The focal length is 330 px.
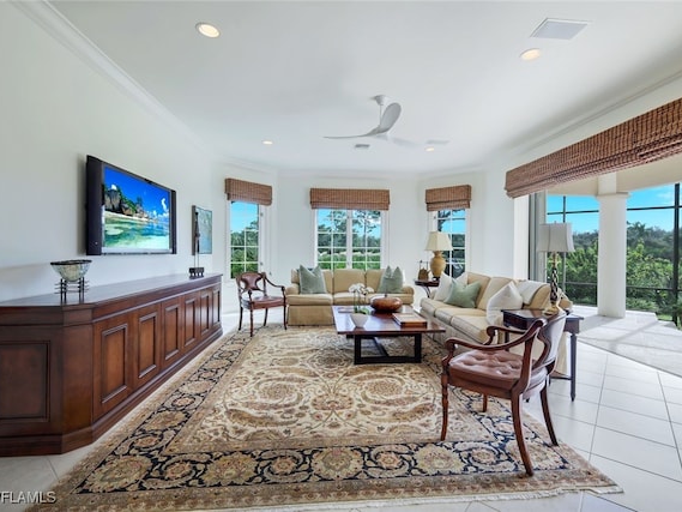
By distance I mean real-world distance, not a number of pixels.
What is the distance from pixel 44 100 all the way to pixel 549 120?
4779mm

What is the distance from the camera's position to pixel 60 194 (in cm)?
247

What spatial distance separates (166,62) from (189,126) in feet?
5.12

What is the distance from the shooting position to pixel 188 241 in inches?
185

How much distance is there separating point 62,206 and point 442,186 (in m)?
5.77

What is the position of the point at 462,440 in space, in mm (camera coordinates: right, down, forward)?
(757, 1146, 1994)

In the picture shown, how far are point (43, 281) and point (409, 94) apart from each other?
133 inches

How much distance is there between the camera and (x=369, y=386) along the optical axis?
9.28 ft

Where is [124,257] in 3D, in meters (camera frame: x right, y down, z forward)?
(-2.02, 0.01, 3.18)

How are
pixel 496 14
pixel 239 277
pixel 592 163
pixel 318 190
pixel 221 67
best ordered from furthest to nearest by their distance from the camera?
pixel 318 190 > pixel 239 277 > pixel 592 163 > pixel 221 67 > pixel 496 14

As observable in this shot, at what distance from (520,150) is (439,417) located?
427 cm

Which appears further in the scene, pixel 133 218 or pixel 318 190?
pixel 318 190

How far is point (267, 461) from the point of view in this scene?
1858 millimetres

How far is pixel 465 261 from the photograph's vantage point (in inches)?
249

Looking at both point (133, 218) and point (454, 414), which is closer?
point (454, 414)

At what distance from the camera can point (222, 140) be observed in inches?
192

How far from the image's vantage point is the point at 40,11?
2.23 metres

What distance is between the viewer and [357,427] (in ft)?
7.17

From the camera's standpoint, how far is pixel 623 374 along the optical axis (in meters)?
3.07

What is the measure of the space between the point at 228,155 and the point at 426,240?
406 cm

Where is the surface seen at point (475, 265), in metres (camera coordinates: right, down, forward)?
(2.59, 0.18, 6.14)

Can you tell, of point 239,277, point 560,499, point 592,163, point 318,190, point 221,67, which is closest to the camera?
point 560,499
